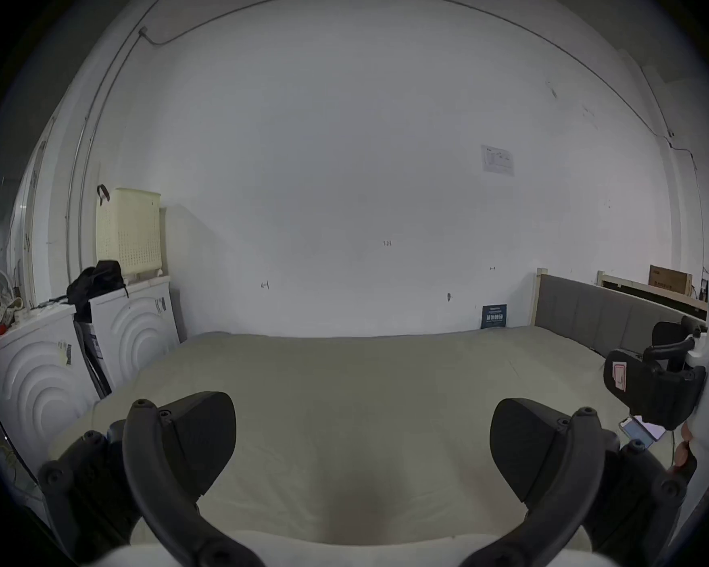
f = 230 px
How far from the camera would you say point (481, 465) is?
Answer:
The depth is 33.0 cm.
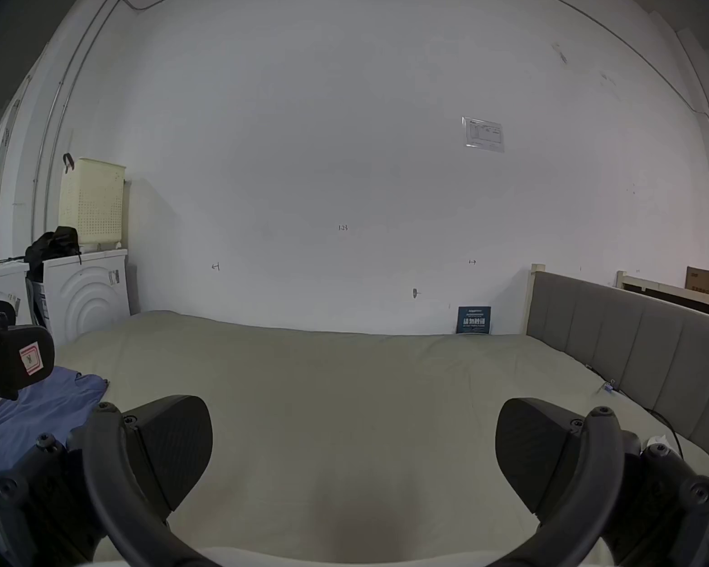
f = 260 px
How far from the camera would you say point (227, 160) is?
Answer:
The depth is 107.5 cm.
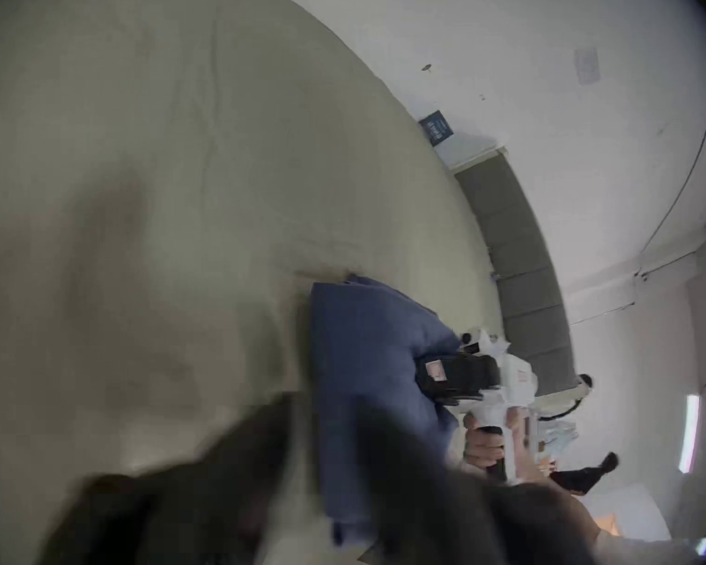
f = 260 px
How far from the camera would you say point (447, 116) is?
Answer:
The depth is 100.7 cm.
